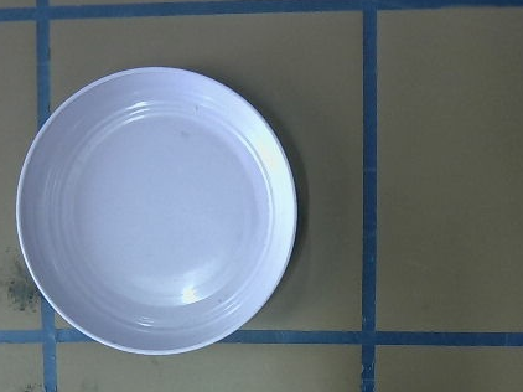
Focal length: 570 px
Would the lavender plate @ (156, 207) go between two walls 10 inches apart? Yes.
